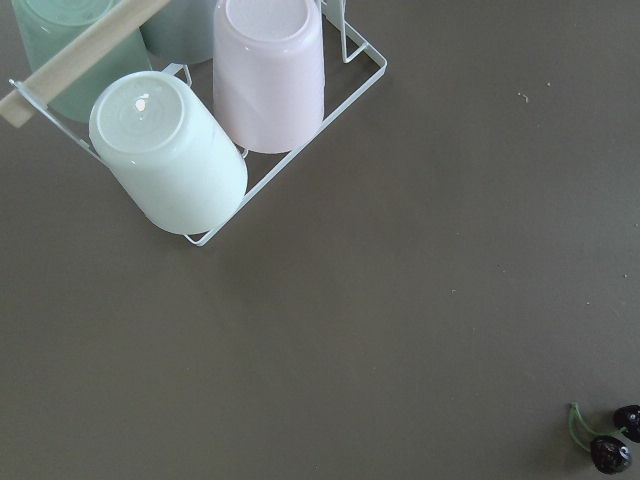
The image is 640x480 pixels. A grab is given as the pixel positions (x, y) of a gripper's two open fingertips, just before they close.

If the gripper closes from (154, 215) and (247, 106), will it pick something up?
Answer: No

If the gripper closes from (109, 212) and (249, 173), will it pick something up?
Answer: No

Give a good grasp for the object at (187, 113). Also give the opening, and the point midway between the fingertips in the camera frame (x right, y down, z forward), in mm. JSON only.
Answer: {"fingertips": [[111, 202], [227, 107]], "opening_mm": 82, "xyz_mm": [-83, -50, 259]}

